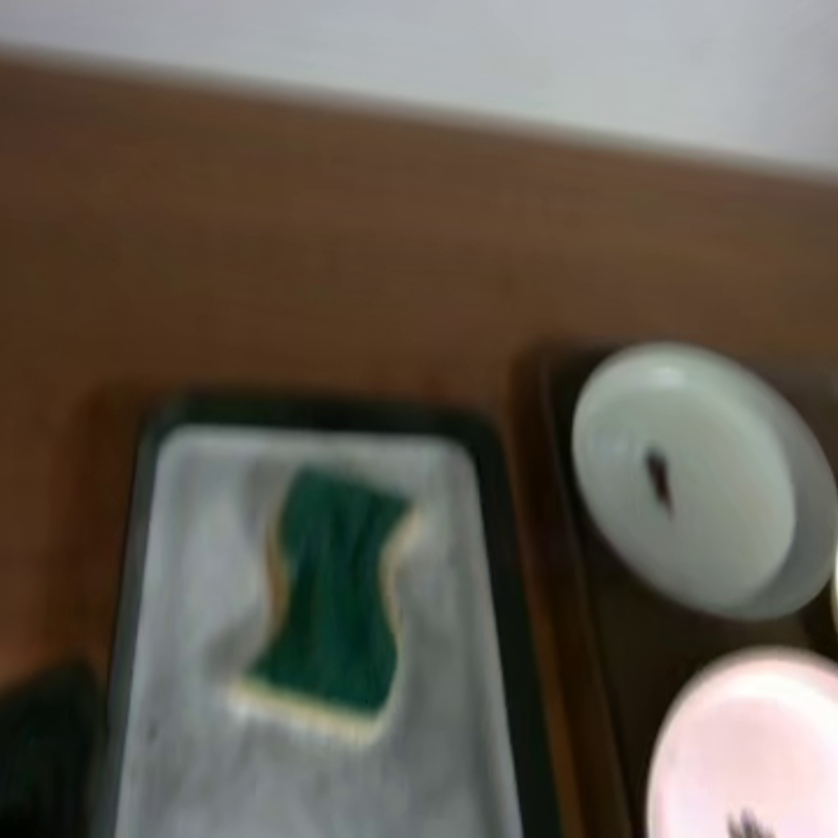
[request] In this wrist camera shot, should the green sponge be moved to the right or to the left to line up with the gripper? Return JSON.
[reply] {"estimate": "right"}
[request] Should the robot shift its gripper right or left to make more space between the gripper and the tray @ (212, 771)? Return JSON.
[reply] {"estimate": "right"}
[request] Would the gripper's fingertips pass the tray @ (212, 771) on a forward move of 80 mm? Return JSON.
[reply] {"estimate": false}
